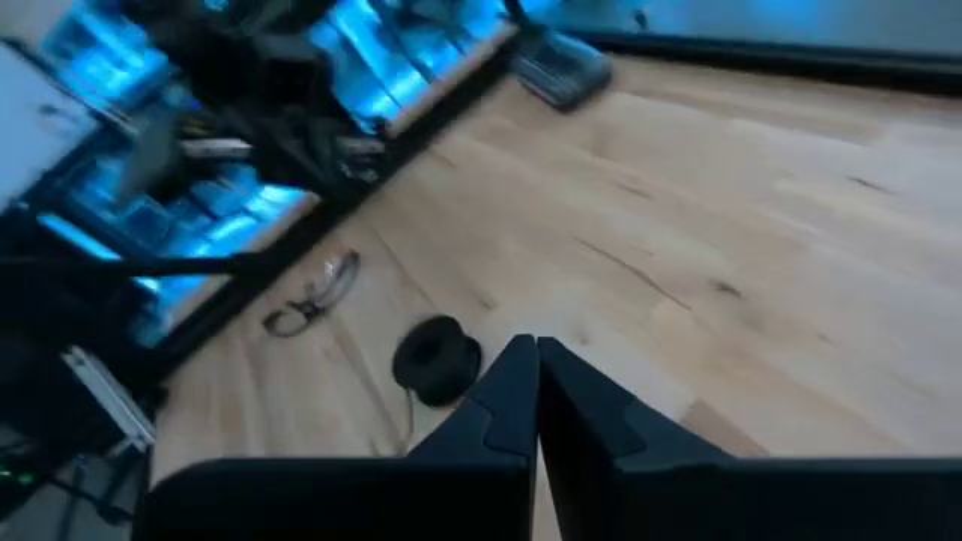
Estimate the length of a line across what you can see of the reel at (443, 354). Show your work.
Physical span ≈ 6.1 cm
Edge pixels: (408, 390), (464, 334)
Apparent span = √((464 − 408)² + (390 − 334)²) = 79 px
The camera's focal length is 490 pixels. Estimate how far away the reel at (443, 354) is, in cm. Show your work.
Depth = focal length × physical span ÷ apparent span = 490 × 6.1 ÷ 79 = 37.8 cm
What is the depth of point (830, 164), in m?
0.35
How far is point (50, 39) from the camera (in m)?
2.47
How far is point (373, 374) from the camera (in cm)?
45.2
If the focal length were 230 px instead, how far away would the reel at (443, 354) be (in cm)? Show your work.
Depth = focal length × physical span ÷ apparent span = 230 × 6.1 ÷ 79 = 17.8 cm
